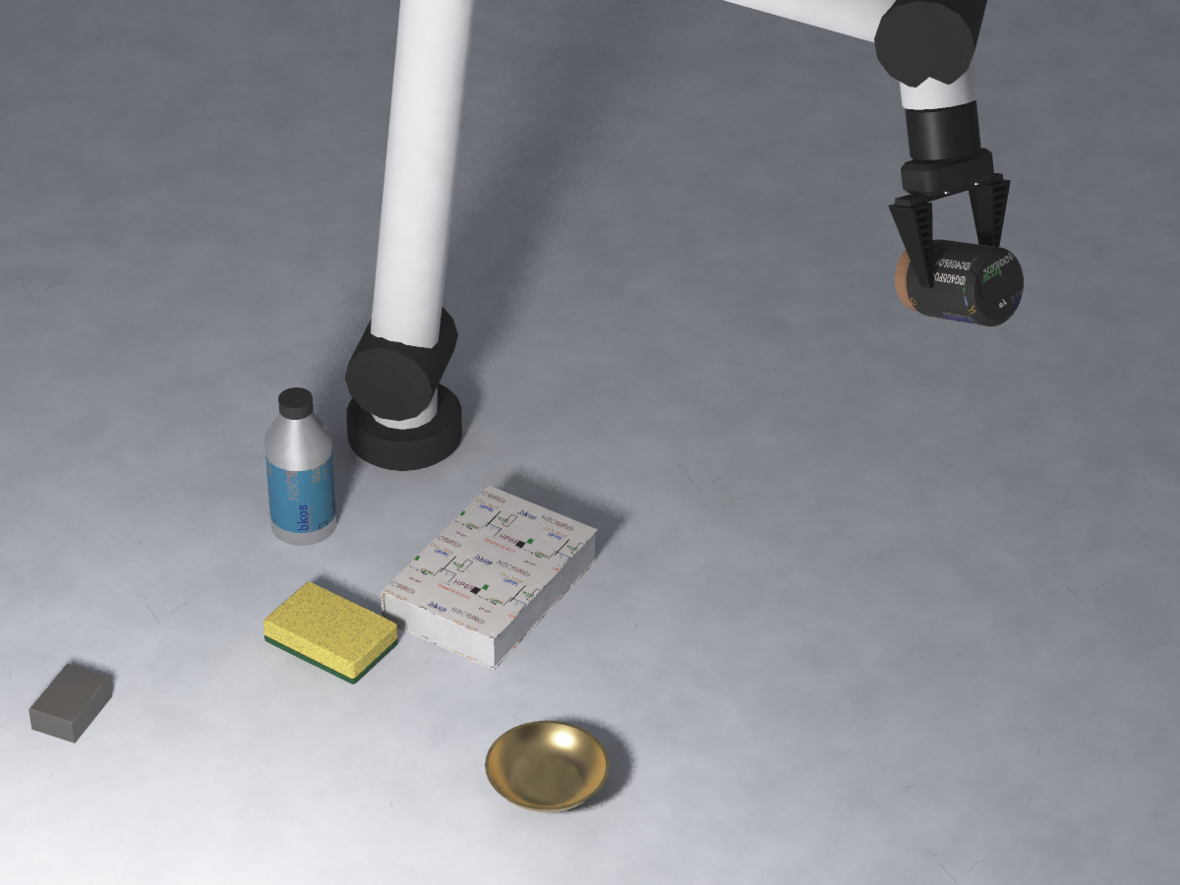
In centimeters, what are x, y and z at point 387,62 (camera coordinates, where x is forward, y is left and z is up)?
(311.7, 23.2, 43.7)

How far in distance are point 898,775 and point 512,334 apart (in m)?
0.69

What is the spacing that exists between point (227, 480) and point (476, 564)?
11.26 inches

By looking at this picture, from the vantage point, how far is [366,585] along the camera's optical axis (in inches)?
95.04

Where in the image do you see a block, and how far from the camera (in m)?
[70, 703], 2.256 m

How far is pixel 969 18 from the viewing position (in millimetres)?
2216

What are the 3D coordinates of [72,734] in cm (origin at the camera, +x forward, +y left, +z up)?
(224.7, 42.9, -24.2)

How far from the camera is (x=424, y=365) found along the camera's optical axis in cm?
247.0

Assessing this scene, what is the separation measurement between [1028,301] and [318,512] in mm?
794

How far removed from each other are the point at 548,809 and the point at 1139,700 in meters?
0.53

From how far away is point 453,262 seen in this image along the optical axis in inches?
110.53

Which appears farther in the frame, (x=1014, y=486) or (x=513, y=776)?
(x=1014, y=486)

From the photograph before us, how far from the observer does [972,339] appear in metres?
2.71

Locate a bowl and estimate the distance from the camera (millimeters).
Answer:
(547, 766), 2237 millimeters

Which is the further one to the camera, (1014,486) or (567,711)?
(1014,486)

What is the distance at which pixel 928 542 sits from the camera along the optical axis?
2471 millimetres

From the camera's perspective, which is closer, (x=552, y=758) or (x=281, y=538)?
(x=552, y=758)

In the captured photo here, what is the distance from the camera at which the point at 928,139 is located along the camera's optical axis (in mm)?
2263

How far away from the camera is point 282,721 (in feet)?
7.48
